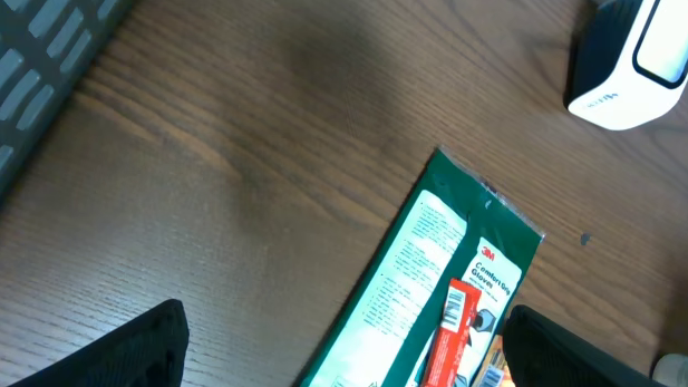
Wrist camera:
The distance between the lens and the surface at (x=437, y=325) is 28.9 cm.
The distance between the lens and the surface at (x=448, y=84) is 33.9 cm.
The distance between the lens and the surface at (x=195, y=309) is 24.9 cm.
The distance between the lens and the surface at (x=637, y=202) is 41.3 cm.
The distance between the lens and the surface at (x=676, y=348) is 41.2 cm.
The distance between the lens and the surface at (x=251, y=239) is 26.6 cm.
